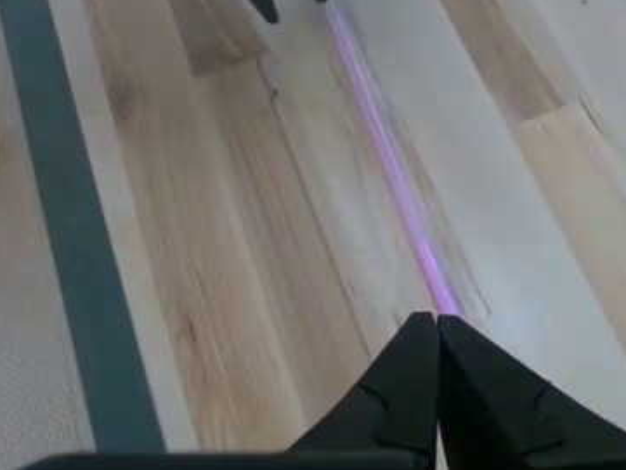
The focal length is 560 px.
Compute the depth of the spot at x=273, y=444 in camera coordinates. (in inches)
8.9 in.
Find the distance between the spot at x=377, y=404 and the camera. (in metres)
0.068 m.
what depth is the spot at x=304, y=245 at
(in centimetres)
25.2 cm.
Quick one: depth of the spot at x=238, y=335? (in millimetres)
244 mm.
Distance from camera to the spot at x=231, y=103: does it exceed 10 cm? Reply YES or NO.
YES.
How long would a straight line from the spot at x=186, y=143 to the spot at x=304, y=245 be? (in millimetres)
79 mm.
